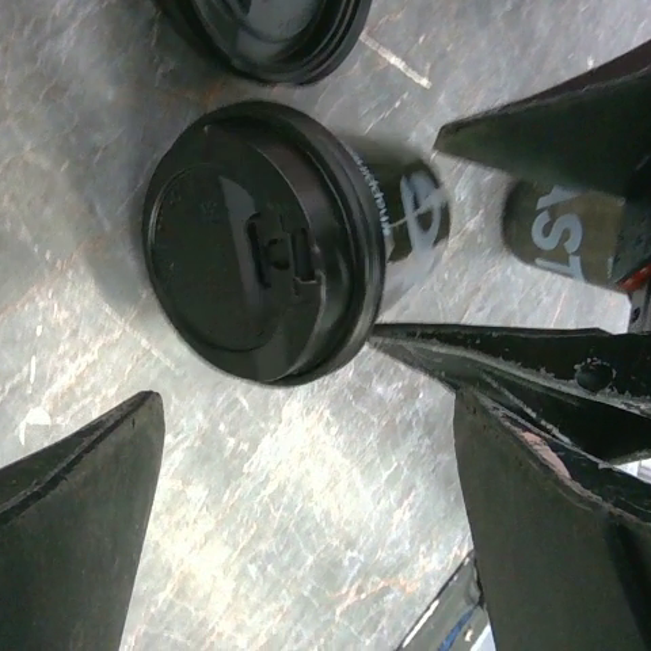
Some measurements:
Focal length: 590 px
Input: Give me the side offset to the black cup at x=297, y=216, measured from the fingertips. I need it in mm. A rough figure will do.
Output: Left 2 mm.
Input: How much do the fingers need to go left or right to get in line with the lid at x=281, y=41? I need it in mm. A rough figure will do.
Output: Left 9 mm.
